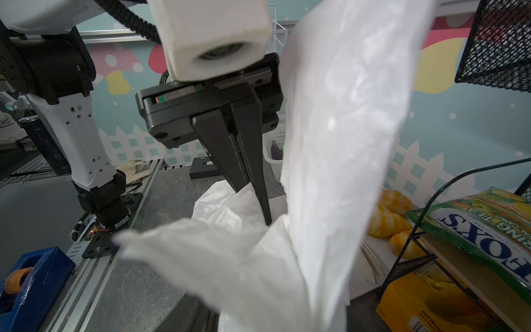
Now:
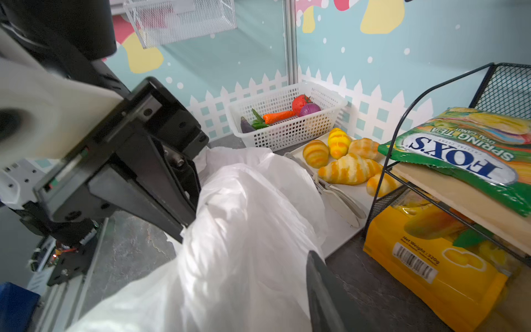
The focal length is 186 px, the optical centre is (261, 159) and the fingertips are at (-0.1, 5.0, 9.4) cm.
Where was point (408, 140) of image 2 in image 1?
[441, 213]
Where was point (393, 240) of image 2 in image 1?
[411, 311]
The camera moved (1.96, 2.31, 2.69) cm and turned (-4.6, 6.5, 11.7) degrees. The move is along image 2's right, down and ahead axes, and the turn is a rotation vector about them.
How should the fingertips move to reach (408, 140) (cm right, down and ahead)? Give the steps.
Match in image 1: (441, 213)
Lens distortion: small, but non-square pixels can throw off triangulation
Estimated depth: about 23.9 cm
Right of the camera: about 19.0 cm
Down from the camera: about -2.3 cm
From the fingertips = (right, down, depth) - fingertips = (19.0, -2.3, 23.9) - (-0.1, 5.0, 9.4) = (19.1, -7.3, 14.5) cm
Would the fingertips close on that exact spot? no
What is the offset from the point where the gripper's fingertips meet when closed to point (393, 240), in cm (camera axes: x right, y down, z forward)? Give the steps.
Match in image 1: (411, 311)
Lens distortion: small, but non-square pixels can throw off triangulation
Estimated depth: about 26.4 cm
Right of the camera: about 18.9 cm
Down from the camera: about 10.8 cm
From the fingertips = (right, down, depth) - fingertips = (18.9, 10.8, 26.4) - (-0.1, 5.0, 9.4) = (19.0, 5.8, 17.0) cm
Would the fingertips close on that exact spot? no
